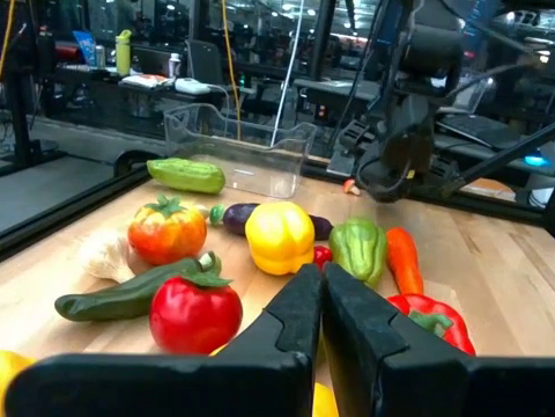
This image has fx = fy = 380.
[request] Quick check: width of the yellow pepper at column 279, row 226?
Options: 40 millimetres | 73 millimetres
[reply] 73 millimetres
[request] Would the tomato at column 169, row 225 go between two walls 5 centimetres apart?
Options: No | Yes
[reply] No
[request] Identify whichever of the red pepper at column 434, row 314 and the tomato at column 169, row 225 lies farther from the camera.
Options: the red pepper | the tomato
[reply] the tomato
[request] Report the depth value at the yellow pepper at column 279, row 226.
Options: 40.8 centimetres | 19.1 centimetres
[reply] 40.8 centimetres
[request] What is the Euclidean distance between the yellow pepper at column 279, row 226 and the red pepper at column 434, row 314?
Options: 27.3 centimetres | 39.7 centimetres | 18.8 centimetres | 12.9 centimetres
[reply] 18.8 centimetres
